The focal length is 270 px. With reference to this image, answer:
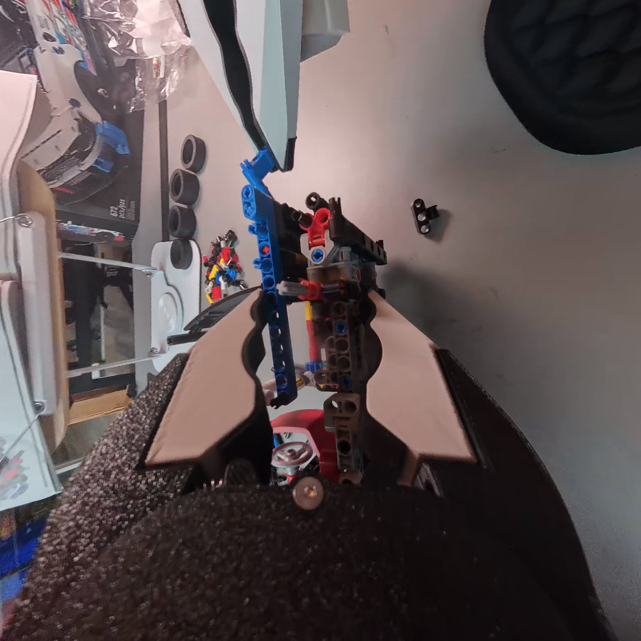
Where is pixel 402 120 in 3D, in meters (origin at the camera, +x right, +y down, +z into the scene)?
(0.059, -0.144, 0.193)

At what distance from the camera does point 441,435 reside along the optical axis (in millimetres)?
67

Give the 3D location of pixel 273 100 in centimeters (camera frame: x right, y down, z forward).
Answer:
(-2.0, -9.6, 11.8)

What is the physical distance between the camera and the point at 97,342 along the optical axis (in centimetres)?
328.2

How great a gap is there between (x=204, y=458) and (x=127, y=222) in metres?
0.591

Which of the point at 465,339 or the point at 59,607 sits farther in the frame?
the point at 465,339

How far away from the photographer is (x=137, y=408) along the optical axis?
7.2cm

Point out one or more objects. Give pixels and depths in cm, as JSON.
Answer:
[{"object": "small grey steering wheel", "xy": [293, 456], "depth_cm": 15.9}, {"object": "long blue beam", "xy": [274, 312], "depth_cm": 12.8}, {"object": "short blue beam", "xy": [258, 163], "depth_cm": 13.4}, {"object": "lone black connector", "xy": [425, 216], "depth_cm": 18.0}]

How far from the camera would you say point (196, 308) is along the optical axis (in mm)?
388

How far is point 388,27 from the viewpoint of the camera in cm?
19.6

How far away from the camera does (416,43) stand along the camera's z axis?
184 millimetres

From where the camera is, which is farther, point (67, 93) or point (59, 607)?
point (67, 93)

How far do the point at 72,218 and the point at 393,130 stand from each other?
20.93 inches

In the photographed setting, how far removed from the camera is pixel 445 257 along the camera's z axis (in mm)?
180

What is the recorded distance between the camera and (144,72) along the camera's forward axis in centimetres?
42.2

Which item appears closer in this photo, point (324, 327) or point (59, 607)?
point (59, 607)

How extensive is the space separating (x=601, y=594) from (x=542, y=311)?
0.148m

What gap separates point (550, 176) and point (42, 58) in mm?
619
